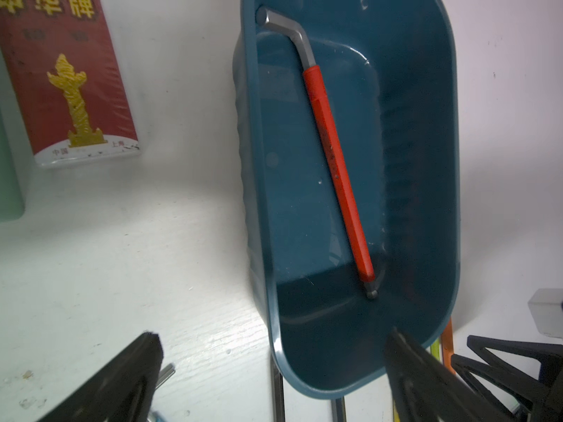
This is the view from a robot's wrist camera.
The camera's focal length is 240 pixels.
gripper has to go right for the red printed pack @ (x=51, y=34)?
no
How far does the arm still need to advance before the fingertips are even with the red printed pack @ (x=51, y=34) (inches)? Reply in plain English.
Depth-wise, along the approach, the red printed pack @ (x=51, y=34) lies in front of the fingers by 3.2 in.
